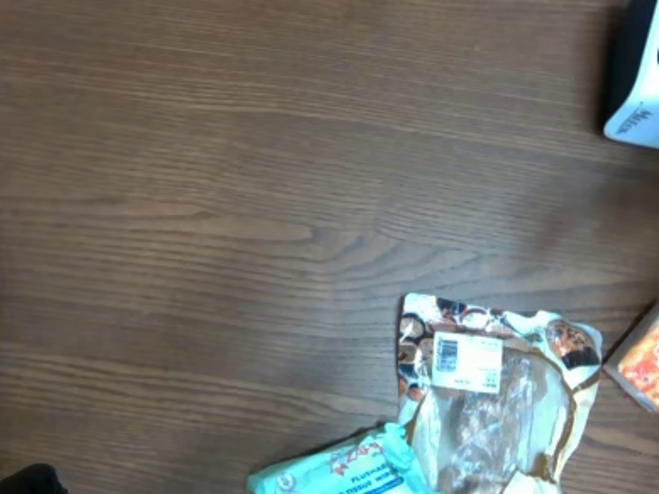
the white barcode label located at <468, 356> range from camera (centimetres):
39.9
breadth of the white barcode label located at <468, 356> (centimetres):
4.9
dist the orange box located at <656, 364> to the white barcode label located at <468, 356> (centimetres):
14.0
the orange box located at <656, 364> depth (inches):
15.8
